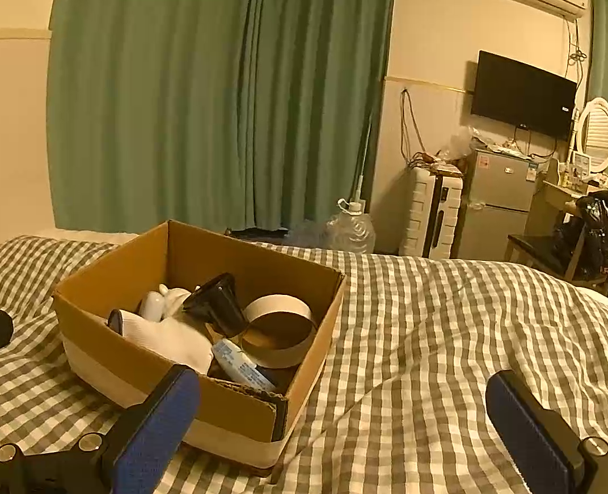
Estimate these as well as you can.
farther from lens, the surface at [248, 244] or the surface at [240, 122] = surface at [240, 122]
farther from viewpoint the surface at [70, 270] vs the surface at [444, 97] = surface at [444, 97]
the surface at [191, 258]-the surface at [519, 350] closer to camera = surface at [519, 350]
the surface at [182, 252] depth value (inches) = 15.5
